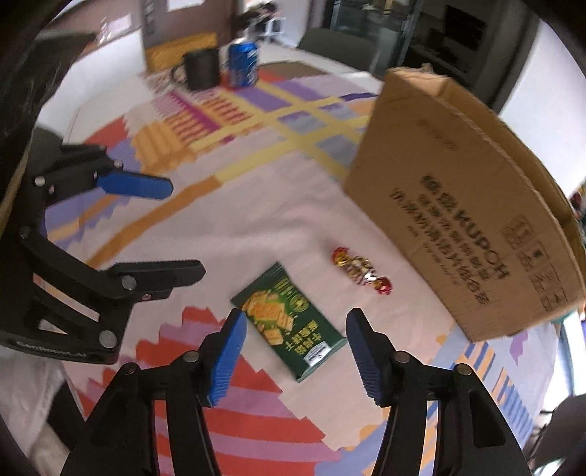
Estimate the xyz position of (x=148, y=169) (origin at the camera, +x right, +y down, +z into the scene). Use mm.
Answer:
(-199, -112, 242)

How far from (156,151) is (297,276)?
272 mm

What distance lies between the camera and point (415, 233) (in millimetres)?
185

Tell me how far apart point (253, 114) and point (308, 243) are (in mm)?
253

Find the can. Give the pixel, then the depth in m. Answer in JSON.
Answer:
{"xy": [243, 63], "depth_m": 0.314}

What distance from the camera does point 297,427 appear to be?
137mm

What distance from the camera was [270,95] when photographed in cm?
35.7

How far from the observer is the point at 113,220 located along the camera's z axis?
0.20 m

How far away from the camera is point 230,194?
23.1 centimetres

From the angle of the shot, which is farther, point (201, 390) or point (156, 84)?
point (156, 84)

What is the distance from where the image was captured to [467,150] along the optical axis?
0.338 ft

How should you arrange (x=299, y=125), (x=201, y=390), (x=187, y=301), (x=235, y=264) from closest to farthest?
1. (x=201, y=390)
2. (x=187, y=301)
3. (x=235, y=264)
4. (x=299, y=125)

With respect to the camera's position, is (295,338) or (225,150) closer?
(295,338)

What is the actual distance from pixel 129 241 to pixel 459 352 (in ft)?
1.20

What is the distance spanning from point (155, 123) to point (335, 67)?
55.9cm

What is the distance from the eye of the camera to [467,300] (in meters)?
0.16

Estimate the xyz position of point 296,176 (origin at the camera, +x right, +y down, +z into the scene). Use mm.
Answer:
(0, -88, 251)

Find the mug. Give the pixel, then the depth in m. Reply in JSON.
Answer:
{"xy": [201, 69], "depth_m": 0.320}

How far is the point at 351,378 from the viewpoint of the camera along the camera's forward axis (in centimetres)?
15.9
